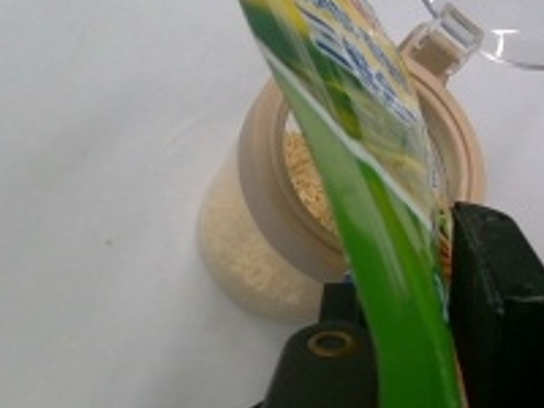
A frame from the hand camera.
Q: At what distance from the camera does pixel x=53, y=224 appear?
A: approx. 24.1 cm
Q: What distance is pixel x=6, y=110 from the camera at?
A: approx. 25.0 cm
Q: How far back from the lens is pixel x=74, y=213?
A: approx. 24.4 cm
